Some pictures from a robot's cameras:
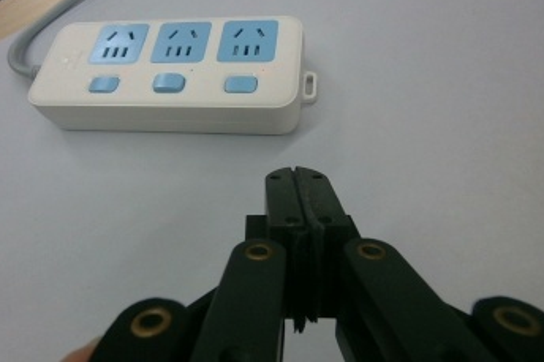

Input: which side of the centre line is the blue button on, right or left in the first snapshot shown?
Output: Left.
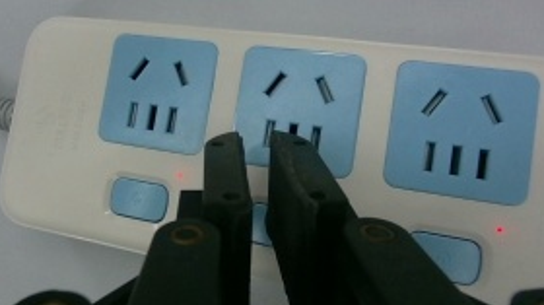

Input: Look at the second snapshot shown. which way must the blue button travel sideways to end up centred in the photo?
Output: Right.
